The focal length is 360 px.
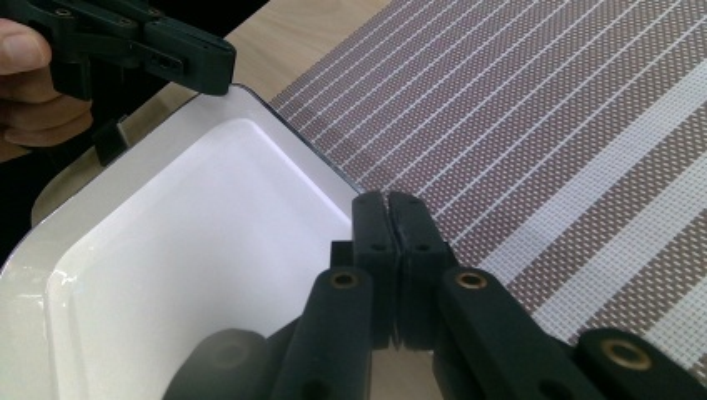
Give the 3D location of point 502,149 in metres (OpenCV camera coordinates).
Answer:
(0.061, -0.020, 0.147)

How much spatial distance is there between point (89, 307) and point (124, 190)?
6.2cm

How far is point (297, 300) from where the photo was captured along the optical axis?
0.134 meters

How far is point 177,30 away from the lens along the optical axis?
17.5 cm

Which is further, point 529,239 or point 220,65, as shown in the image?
point 220,65

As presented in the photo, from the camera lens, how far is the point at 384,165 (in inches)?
6.44

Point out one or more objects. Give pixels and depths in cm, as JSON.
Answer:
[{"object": "tray", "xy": [184, 242], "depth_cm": 17.7}]

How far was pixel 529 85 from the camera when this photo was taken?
157mm

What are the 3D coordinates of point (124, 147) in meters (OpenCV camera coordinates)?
(-0.156, -0.035, 0.245)

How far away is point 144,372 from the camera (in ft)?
0.493

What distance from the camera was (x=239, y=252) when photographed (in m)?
0.164

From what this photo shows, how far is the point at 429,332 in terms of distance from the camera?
0.256 ft

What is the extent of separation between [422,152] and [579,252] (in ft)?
0.234

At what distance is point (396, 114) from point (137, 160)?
0.142 metres

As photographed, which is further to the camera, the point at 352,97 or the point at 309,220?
the point at 352,97

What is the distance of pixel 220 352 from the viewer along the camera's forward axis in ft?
0.178

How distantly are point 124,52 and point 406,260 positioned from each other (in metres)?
0.178
